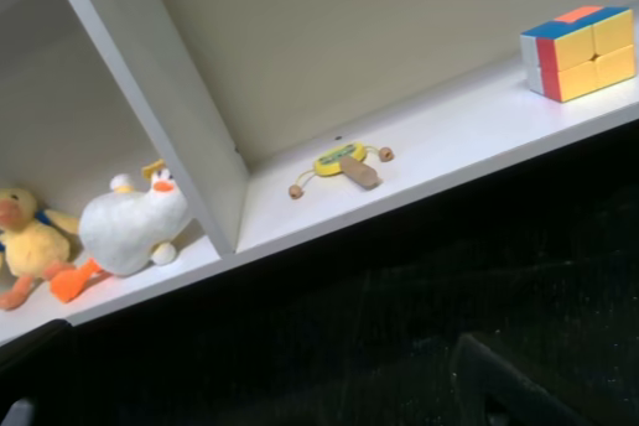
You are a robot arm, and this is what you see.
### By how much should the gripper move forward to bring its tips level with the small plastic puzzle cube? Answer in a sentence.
Along the gripper's pointing direction, the small plastic puzzle cube lies ahead of the fingertips by 234 millimetres.

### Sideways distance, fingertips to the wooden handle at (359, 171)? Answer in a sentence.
In the left-right direction, the wooden handle at (359, 171) is displaced from the claw by 56 millimetres right.

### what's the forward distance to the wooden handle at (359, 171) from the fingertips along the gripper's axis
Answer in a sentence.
Along where the gripper points, the separation between its tips and the wooden handle at (359, 171) is 227 millimetres.

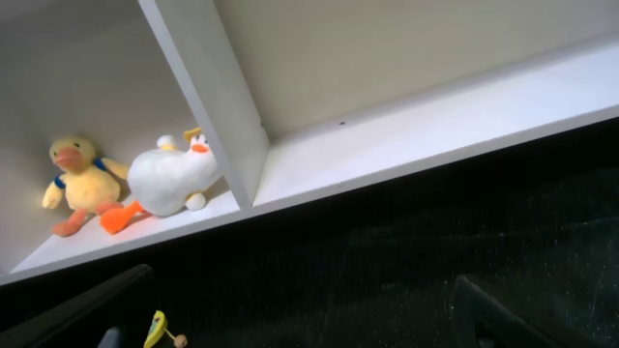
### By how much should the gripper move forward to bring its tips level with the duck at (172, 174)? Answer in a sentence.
Along the gripper's pointing direction, the duck at (172, 174) lies ahead of the fingertips by 194 millimetres.

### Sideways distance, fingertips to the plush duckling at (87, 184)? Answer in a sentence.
In the left-right direction, the plush duckling at (87, 184) is displaced from the claw by 309 millimetres left.

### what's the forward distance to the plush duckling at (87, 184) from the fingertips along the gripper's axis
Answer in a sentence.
Along where the gripper points, the separation between its tips and the plush duckling at (87, 184) is 251 millimetres.

